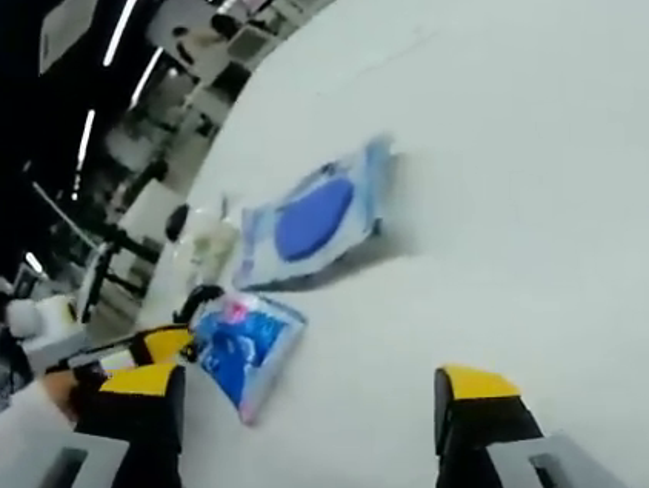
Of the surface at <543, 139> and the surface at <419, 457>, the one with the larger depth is the surface at <543, 139>.
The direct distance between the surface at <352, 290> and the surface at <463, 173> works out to 5 inches.
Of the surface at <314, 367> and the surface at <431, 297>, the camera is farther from the surface at <314, 367>.
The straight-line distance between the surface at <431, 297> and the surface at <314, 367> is 4 inches.
